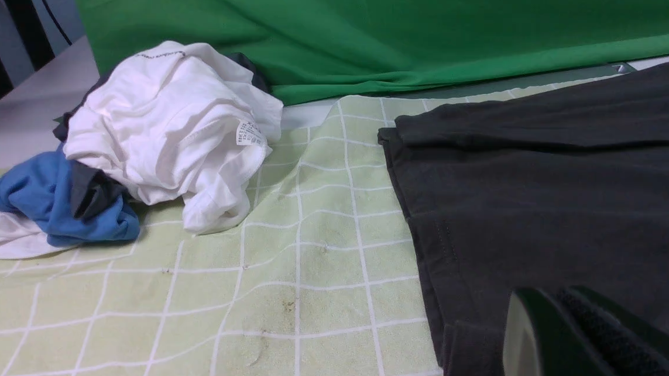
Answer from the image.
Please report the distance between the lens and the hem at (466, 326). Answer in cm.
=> Its depth is about 29.9 centimetres.
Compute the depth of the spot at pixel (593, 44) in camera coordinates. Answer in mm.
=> The depth is 625 millimetres.
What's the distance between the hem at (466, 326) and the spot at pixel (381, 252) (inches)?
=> Approximately 3.9 inches.
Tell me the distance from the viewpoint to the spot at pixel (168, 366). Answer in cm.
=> It's roughly 32.0 centimetres from the lens.
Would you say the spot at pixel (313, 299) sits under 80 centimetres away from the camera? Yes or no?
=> yes
